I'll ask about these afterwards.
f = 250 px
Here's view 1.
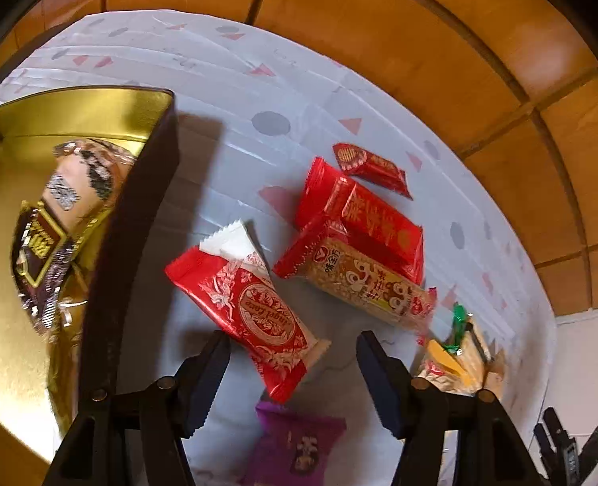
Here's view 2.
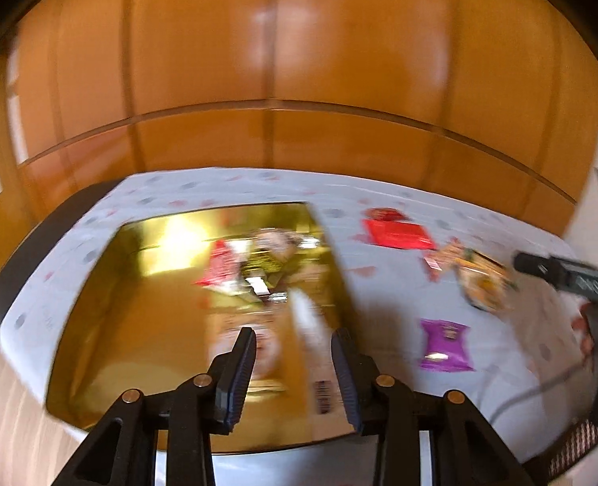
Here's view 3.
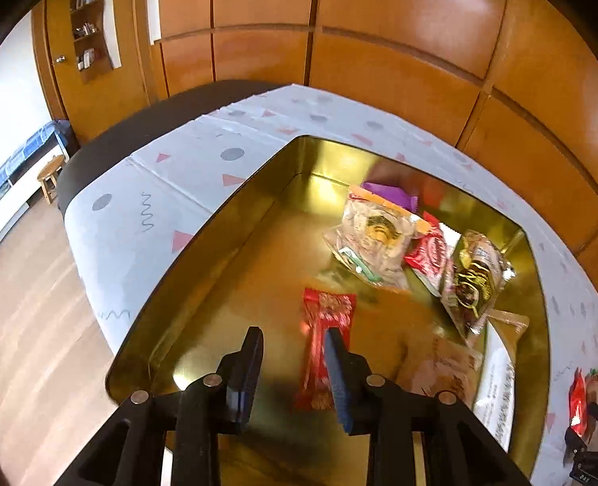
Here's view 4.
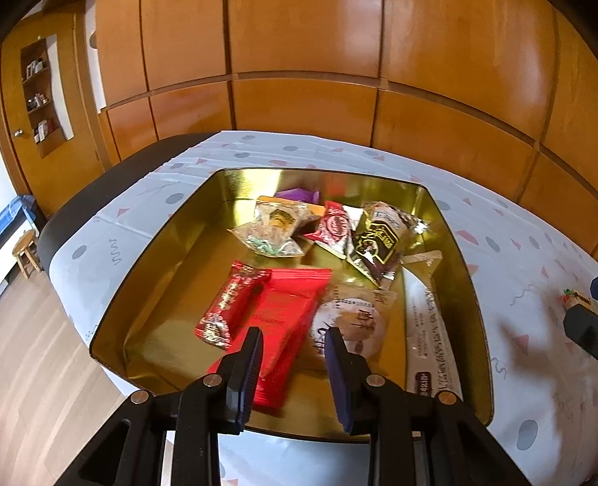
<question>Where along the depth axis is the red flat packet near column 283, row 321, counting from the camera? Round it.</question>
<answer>Approximately 0.16 m.</answer>
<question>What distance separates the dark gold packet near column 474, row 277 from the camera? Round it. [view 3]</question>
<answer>Approximately 0.17 m.</answer>
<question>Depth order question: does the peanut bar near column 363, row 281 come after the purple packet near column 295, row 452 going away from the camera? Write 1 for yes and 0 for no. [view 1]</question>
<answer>1</answer>
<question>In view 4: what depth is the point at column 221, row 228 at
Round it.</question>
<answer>Approximately 0.29 m.</answer>
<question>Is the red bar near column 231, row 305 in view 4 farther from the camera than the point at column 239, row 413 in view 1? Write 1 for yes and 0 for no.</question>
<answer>1</answer>
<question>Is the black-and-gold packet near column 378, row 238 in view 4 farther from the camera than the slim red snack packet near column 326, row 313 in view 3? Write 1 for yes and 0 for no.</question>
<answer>1</answer>
